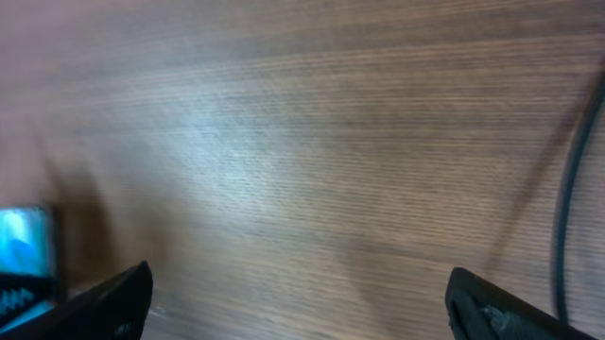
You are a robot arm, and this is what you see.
Taking 10 centimetres as the threshold, is pixel 48,96 beyond it from the camera?
Options: No | Yes
Yes
Can you tell how far pixel 548,149 is from the camera?
Options: 12.5 centimetres | 6.0 centimetres
12.5 centimetres
Check whether the distance from the camera to pixel 51,139 is below 31 centimetres.
Options: No | Yes
Yes
Could you check if pixel 98,199 is closer to the camera than 10 centimetres?
Options: No | Yes
No
Tell me the distance from the viewpoint to pixel 378,28.
Options: 15.2 centimetres | 8.2 centimetres
15.2 centimetres
